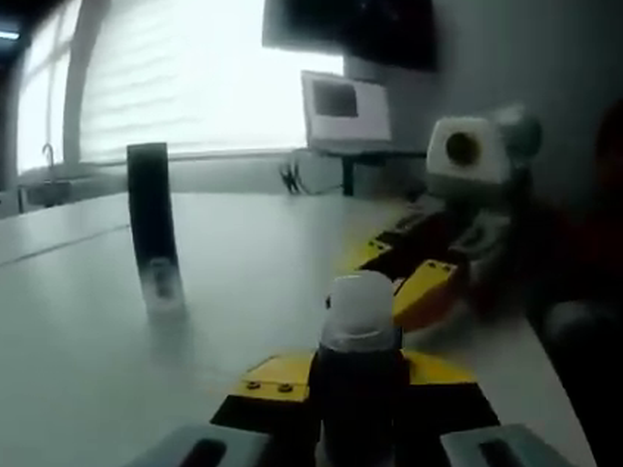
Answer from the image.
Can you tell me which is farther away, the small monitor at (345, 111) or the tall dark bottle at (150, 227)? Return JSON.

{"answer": "small monitor"}

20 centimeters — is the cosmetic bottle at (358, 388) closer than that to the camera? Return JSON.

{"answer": true}

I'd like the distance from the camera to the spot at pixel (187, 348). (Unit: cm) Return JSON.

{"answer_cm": 19.5}

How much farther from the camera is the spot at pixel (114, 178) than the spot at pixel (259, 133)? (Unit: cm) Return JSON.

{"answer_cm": 27.0}

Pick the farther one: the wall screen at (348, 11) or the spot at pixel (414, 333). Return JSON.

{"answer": "wall screen at (348, 11)"}

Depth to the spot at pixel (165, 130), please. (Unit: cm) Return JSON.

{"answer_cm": 143.2}

